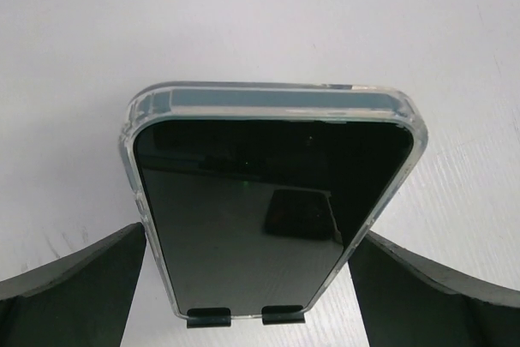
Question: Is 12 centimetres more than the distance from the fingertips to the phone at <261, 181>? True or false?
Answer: true

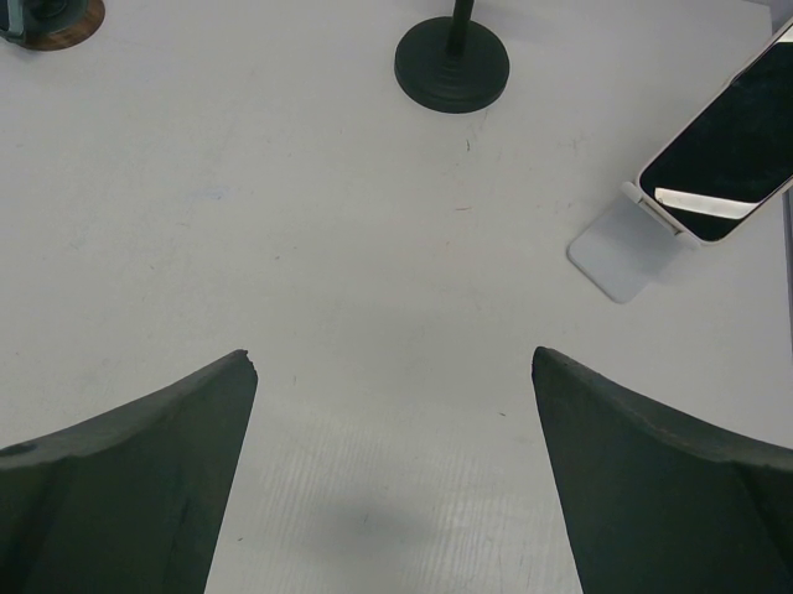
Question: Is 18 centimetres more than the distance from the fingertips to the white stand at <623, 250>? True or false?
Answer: false

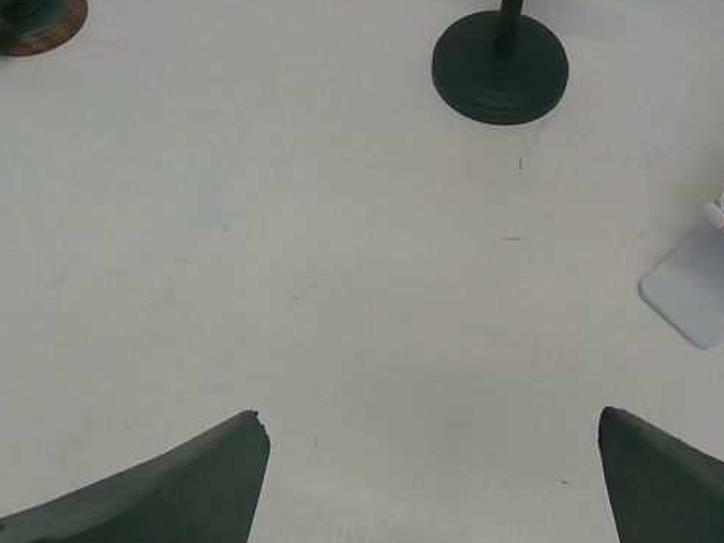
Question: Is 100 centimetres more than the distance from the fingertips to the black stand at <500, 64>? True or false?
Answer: true

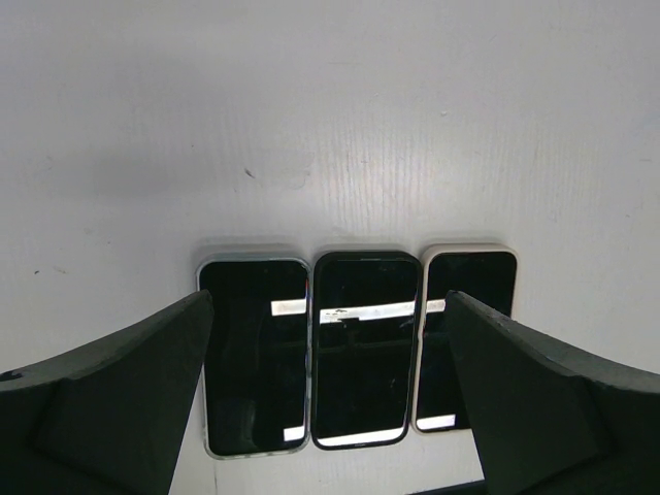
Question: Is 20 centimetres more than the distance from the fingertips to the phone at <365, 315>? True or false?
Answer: true

